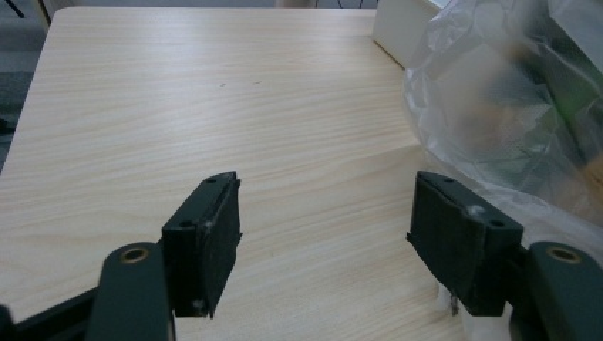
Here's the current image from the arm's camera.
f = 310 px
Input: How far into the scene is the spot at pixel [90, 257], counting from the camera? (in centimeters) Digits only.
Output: 16.2
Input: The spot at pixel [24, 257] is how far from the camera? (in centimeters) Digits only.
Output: 15.7
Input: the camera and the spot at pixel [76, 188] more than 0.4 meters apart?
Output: no
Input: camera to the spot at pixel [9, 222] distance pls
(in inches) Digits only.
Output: 6.7
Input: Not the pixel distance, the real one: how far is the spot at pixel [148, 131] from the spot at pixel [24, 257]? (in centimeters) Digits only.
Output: 11.2
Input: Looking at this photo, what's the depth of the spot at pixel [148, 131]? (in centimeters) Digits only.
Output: 23.6
